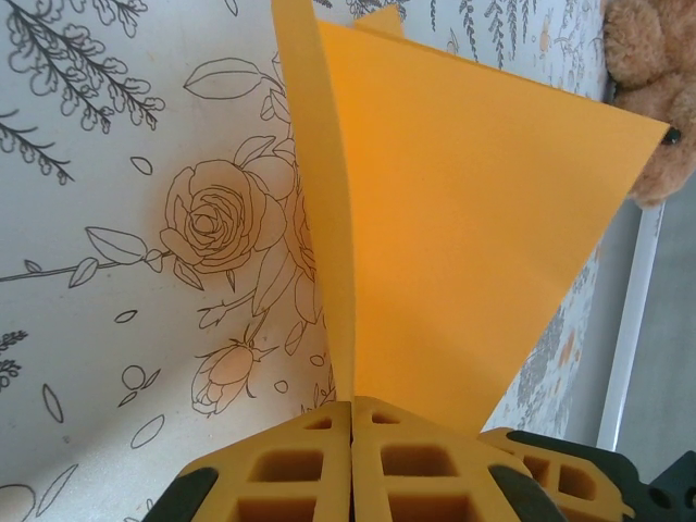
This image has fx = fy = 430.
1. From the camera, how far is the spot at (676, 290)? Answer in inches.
roughly 24.3 inches
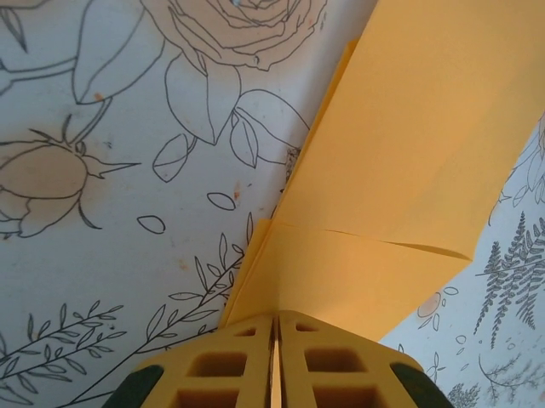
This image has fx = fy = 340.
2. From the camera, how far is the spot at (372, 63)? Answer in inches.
roughly 3.2 inches
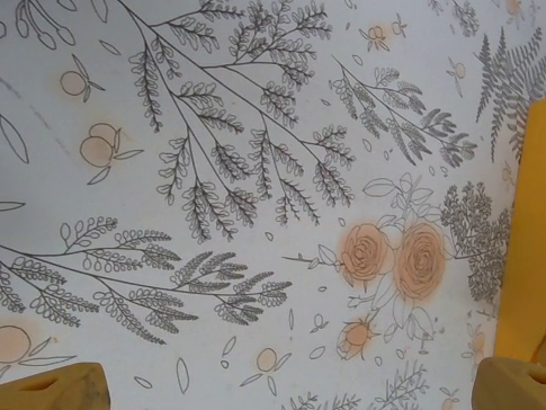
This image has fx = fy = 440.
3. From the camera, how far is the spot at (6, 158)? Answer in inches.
roughly 4.8 inches
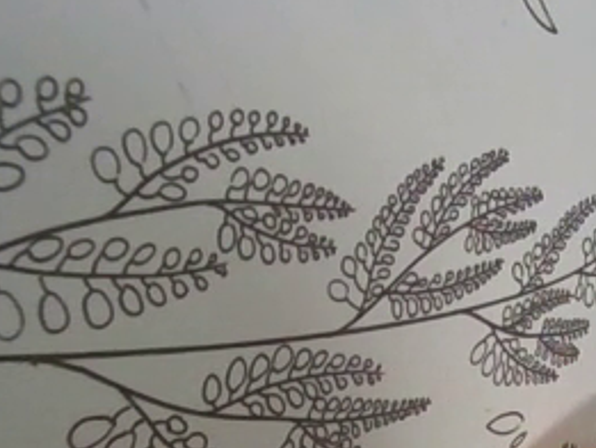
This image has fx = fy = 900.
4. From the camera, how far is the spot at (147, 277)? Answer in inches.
roughly 2.6 inches
